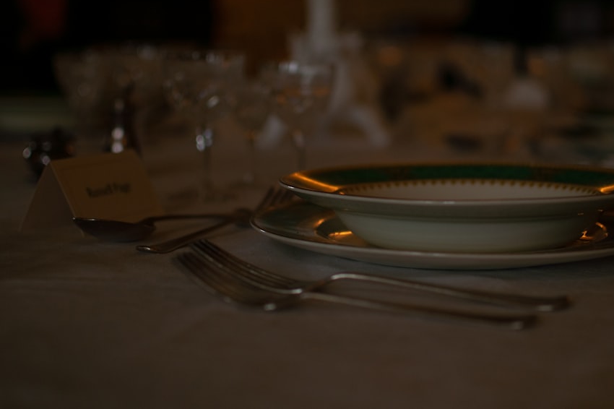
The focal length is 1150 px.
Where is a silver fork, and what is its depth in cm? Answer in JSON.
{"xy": [318, 285], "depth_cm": 62.7}
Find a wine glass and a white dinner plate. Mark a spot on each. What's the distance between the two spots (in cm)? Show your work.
Wine glass: pixel (203, 100), depth ~ 95.1 cm
White dinner plate: pixel (349, 245), depth ~ 67.1 cm
Offset across the image ~ 16.0 cm
Depth offset = 95.1 - 67.1 = 28.0 cm
Distance = sqrt(offset across the image**2 + depth offset**2) = sqrt(16.0**2 + 28.0**2) = 32.2 cm
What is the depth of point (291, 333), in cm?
58.1
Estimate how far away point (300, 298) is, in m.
0.623
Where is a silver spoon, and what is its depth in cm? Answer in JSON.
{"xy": [139, 226], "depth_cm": 76.6}
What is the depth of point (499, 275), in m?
0.675
